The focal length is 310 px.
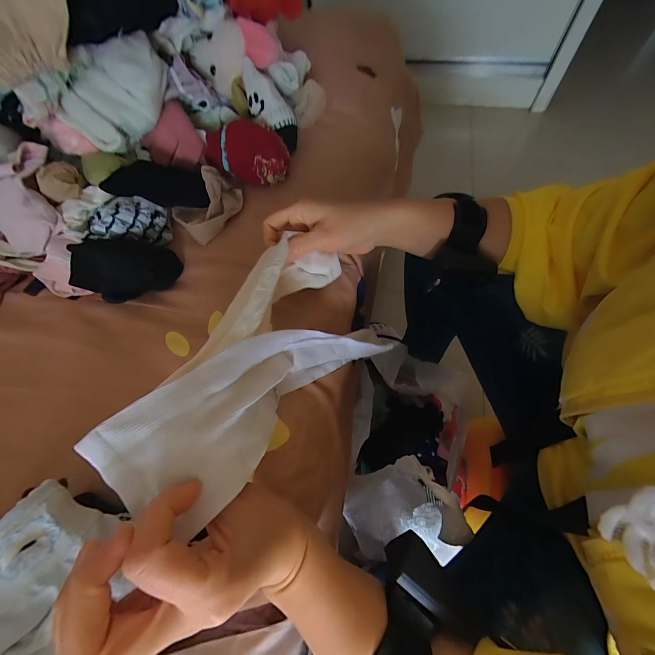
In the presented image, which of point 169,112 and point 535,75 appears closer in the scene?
point 169,112

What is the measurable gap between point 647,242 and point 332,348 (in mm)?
273

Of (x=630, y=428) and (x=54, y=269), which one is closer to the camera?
(x=630, y=428)

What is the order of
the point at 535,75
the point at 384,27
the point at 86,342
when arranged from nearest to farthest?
the point at 86,342 → the point at 384,27 → the point at 535,75

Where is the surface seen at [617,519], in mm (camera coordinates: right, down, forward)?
(97, 64, 103)

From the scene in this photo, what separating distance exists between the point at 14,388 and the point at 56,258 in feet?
0.465

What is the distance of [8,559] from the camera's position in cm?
18.1

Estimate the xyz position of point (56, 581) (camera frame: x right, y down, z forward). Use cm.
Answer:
(-16.3, 15.3, 18.6)

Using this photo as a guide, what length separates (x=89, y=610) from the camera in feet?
0.413

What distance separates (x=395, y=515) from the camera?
466mm

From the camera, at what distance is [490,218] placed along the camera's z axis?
0.352 meters

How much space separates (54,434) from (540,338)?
1.837ft

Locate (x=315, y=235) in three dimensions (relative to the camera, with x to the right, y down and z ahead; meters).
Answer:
(-0.012, -0.091, 0.305)

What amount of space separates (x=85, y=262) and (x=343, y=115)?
40.4 cm

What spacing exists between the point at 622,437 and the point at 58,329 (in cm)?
51.9

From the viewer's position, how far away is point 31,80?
1.019 feet

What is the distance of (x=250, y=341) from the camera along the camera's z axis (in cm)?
23.0

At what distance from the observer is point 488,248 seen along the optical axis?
35.1 cm

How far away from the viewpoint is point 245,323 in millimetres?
236

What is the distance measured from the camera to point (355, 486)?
0.439 metres

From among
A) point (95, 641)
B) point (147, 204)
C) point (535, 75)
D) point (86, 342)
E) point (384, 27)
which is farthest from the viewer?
point (535, 75)

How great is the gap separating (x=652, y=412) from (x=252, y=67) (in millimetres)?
515

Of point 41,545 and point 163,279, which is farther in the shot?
point 163,279
